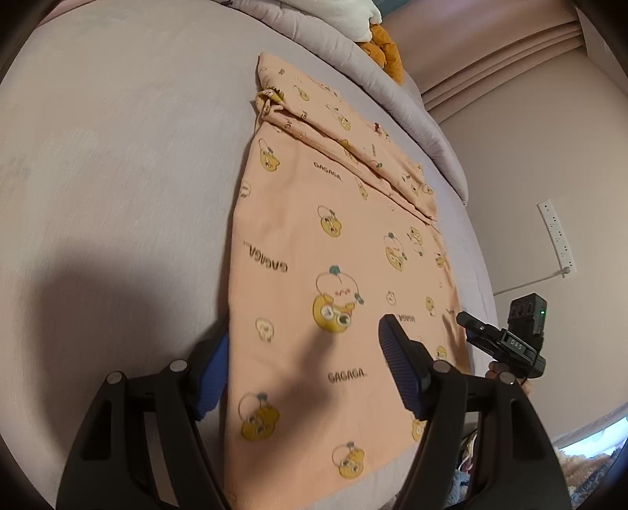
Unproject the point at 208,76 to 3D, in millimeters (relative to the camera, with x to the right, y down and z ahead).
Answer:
(-98, -167, 161)

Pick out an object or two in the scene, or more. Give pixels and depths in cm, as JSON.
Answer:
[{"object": "peach-coloured garment", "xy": [338, 243], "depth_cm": 18.2}, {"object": "lilac bed", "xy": [118, 157], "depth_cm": 9.2}]

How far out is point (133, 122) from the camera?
102 mm

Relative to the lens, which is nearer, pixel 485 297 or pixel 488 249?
pixel 485 297

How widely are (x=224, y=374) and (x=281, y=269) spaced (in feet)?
0.221

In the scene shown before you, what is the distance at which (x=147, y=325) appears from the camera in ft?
0.267

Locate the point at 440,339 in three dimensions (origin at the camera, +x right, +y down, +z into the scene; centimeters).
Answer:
(15.5, 10.3, 25.6)

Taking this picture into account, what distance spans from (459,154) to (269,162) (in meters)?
1.614

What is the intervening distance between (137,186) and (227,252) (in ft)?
0.206

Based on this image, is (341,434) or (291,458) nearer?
(291,458)

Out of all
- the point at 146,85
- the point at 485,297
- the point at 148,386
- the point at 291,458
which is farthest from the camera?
the point at 485,297

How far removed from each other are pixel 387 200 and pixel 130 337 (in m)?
0.294

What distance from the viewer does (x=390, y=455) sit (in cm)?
13.1

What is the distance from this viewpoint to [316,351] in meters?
0.131

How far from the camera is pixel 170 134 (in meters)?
0.119

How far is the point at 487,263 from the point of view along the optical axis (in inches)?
42.15

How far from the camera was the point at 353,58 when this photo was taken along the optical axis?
41.9 cm

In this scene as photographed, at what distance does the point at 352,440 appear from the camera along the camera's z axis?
119 mm
